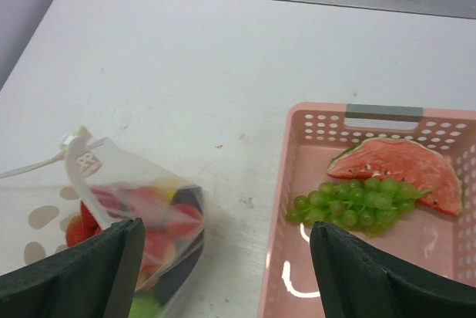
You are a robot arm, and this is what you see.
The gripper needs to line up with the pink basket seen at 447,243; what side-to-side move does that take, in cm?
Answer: 25.1cm right to line up with the pink basket seen at 447,243.
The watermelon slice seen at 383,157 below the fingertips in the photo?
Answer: No.
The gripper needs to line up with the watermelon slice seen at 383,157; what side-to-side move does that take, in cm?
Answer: 18.1cm right to line up with the watermelon slice seen at 383,157.
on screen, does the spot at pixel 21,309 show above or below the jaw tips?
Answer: The spot at pixel 21,309 appears below the jaw tips in the photo.
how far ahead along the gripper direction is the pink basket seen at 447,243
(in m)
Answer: About 0.111m, forward only.
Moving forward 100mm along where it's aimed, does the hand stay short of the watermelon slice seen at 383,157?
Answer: yes
